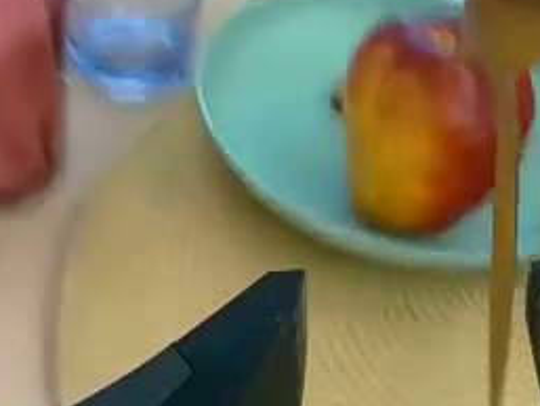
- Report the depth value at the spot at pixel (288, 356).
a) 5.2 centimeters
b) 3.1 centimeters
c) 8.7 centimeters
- c
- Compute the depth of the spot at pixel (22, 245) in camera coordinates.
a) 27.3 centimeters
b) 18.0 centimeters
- a
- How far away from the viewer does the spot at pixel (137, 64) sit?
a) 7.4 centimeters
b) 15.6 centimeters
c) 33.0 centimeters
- c
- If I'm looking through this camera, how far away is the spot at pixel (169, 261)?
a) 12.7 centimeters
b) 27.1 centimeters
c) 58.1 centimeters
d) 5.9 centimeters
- b
